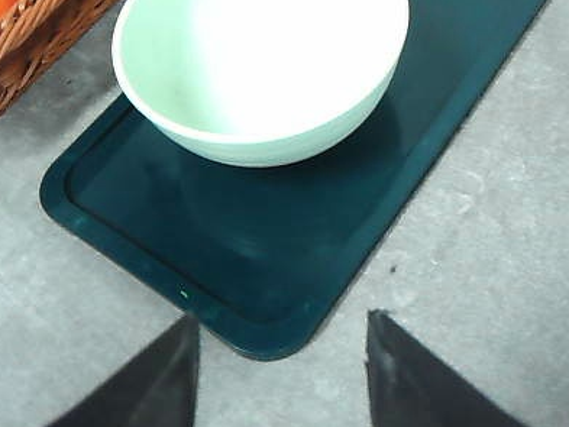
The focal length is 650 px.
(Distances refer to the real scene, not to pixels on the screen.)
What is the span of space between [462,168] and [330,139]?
2.90 inches

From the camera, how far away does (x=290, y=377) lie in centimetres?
27.7

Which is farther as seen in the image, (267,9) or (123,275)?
(267,9)

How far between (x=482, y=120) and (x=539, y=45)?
0.057m

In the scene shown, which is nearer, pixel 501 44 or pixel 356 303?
pixel 356 303

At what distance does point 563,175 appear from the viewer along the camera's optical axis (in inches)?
11.89

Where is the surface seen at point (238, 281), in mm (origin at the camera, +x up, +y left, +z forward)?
(-31, 21, 296)

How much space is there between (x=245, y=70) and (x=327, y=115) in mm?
96

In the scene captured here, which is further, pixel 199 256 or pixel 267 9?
pixel 267 9

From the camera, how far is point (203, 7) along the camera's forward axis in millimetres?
334

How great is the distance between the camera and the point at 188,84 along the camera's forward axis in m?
0.326

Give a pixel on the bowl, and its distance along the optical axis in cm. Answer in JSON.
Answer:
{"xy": [261, 35], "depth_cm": 34.4}

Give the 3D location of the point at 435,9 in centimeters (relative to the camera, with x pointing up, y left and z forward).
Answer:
(11.2, -8.3, 35.6)

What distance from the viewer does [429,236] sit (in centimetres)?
29.7

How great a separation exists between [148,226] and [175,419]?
0.220 meters

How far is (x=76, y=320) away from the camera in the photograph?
11.90 inches

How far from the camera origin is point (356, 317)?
284mm

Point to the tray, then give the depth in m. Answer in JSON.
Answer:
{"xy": [442, 78], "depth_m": 0.333}

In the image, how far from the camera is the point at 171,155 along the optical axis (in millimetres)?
337
